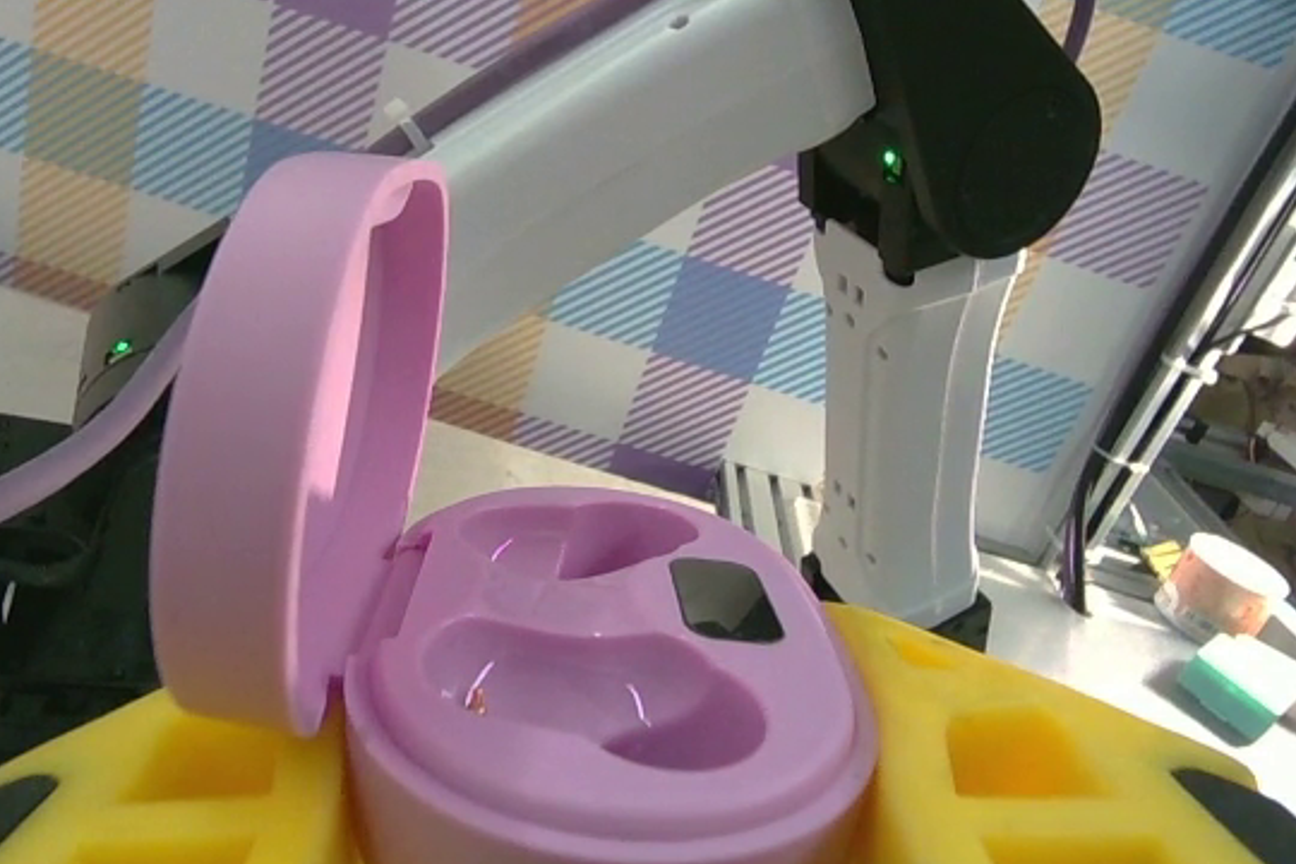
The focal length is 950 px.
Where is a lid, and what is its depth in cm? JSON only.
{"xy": [296, 416], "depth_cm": 6.1}
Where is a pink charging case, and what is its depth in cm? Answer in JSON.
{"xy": [591, 687], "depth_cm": 7.6}
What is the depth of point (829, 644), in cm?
8.0
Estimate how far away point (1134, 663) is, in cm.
71.0
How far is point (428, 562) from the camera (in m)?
0.09
